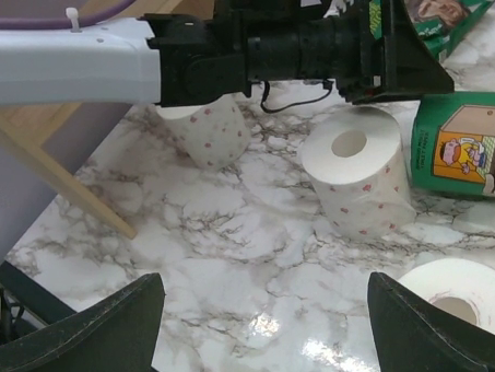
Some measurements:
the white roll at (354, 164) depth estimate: 44.2 centimeters
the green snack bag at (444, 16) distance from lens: 61.7 centimeters
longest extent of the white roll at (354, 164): 15.3 centimeters
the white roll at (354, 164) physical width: 9.8 centimeters
